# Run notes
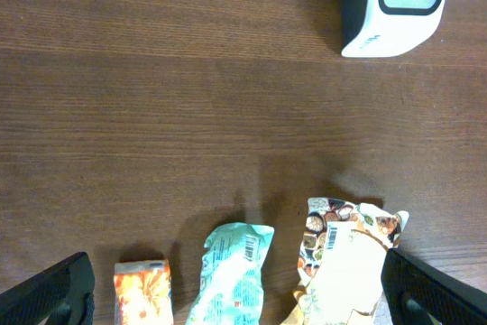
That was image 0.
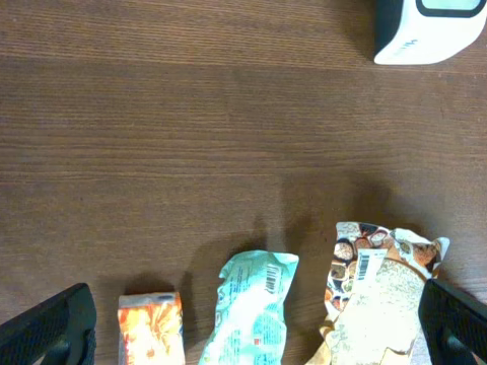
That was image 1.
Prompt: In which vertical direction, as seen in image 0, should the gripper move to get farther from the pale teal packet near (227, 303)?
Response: up

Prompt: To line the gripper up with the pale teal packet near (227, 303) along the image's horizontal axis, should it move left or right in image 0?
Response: left

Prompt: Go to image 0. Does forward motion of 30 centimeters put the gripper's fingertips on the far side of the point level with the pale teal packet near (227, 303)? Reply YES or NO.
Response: YES

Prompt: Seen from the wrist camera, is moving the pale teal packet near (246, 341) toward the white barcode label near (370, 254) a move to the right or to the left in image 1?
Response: right

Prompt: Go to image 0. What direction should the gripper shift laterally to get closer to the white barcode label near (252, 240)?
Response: right

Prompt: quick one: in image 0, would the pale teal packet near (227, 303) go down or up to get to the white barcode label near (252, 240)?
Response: up

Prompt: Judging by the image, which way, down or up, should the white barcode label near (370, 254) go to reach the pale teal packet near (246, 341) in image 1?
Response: down

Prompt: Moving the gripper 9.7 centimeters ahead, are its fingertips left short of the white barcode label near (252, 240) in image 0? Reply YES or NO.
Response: YES

